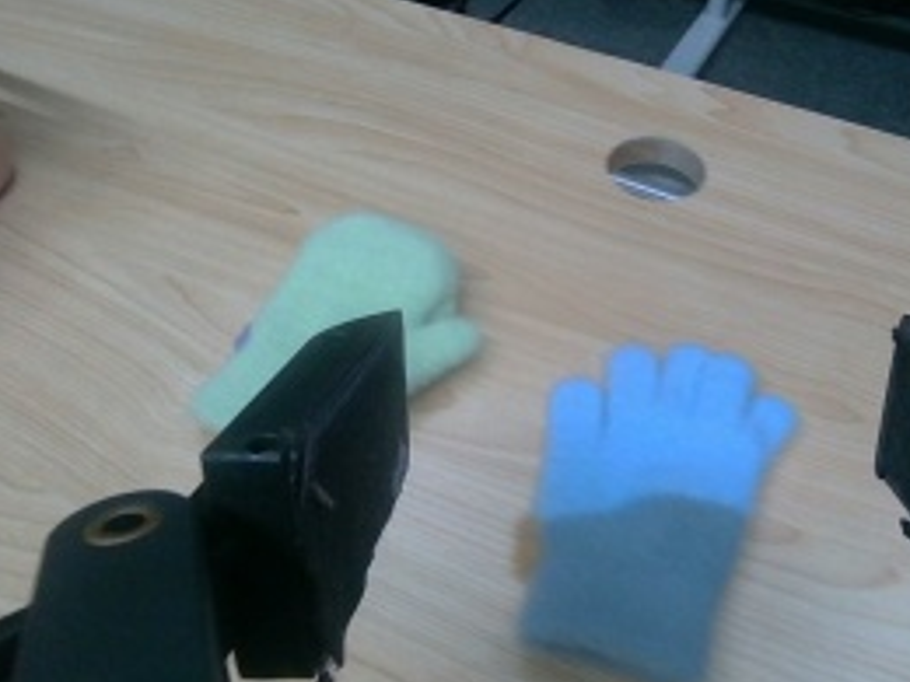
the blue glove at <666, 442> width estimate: 7.1 cm
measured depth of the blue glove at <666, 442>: 26.9 cm
